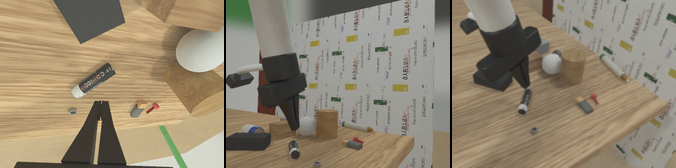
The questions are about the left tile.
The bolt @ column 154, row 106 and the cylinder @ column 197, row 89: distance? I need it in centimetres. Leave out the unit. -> 11.3
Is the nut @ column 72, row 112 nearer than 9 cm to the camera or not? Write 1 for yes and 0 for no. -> 0
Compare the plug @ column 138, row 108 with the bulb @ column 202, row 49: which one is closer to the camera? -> bulb
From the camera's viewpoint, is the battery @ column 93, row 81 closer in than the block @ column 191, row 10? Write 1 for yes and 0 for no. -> 0
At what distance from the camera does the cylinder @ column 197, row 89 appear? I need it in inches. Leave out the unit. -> 6.5
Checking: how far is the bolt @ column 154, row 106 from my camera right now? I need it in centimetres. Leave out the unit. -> 26.8
